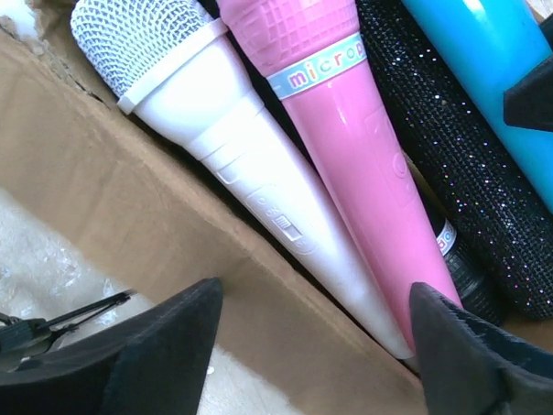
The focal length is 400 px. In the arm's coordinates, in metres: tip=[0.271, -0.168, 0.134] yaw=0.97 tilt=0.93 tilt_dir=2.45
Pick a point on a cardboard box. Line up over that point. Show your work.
Cardboard box: pixel (105, 182)
Going straight down, the gripper lands at: (313, 286)
Gap right in the picture: about -0.072 m
Gap up in the picture: about 0.037 m
Picture right, in the arm's axes = (cos(yaw), sin(yaw)) = (cos(0.97), sin(0.97)) = (0.565, 0.825)
Picture up, in the arm's axes = (-sin(yaw), cos(yaw)) = (-0.825, 0.565)
Move = gap right * picture right + gap up * picture up = -0.072 * (0.565, 0.825) + 0.037 * (-0.825, 0.565) = (-0.071, -0.038) m
New position = tip + move = (0.271, -0.168) + (-0.071, -0.038) = (0.200, -0.206) m
Length of the move = sqrt((-0.071)^2 + (-0.038)^2) = 0.081 m
Lined up already (within 0.02 m)? 0.081 >= 0.02, so no
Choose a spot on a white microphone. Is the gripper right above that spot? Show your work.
White microphone: pixel (154, 43)
Going straight down, the gripper lands at: (313, 286)
Gap right in the picture: about -0.055 m
Gap up in the picture: about 0.081 m
Picture right, in the arm's axes = (cos(yaw), sin(yaw)) = (cos(0.97), sin(0.97)) = (0.565, 0.825)
Picture up, in the arm's axes = (-sin(yaw), cos(yaw)) = (-0.825, 0.565)
Move = gap right * picture right + gap up * picture up = -0.055 * (0.565, 0.825) + 0.081 * (-0.825, 0.565) = (-0.098, 0.000) m
New position = tip + move = (0.271, -0.168) + (-0.098, 0.000) = (0.173, -0.168) m
Length of the move = sqrt((-0.098)^2 + 0.000^2) = 0.098 m
Lined up (within 0.02 m)? 0.098 >= 0.02, so no
